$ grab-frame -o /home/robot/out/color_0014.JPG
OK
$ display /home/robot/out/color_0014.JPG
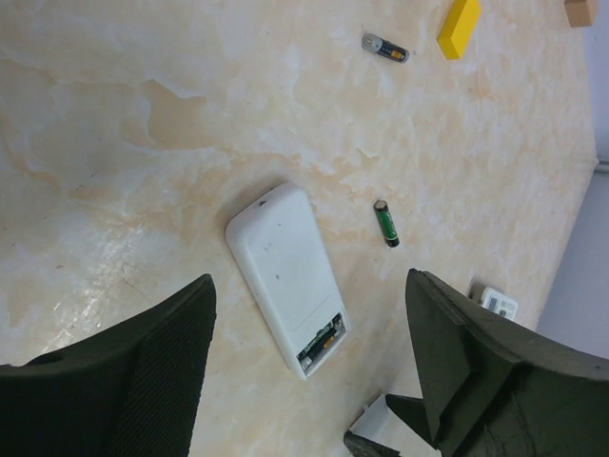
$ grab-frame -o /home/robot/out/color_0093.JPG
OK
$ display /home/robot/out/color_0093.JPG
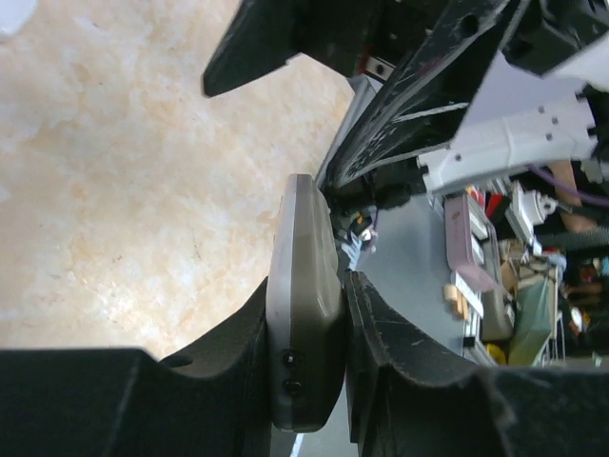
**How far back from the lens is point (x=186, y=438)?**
Around 4.8cm.

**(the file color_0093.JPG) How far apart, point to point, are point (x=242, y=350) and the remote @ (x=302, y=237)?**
Around 5.4cm.

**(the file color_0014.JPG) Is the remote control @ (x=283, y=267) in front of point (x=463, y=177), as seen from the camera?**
Yes.

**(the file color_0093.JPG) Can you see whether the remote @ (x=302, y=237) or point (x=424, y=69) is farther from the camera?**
Point (x=424, y=69).

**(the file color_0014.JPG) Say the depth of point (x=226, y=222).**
Around 22.7cm.

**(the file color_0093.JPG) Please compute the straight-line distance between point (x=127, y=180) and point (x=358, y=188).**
Around 30.7cm.

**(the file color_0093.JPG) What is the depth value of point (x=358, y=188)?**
Around 57.6cm.

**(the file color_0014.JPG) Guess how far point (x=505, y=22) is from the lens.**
Around 40.2cm.

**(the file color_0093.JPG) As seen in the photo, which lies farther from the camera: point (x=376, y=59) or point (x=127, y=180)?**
Point (x=127, y=180).

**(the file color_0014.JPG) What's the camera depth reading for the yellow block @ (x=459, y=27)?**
Around 32.3cm.

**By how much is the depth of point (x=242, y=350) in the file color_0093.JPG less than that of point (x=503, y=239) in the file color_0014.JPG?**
44.5cm.

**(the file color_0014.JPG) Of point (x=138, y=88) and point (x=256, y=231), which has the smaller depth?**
Point (x=138, y=88).

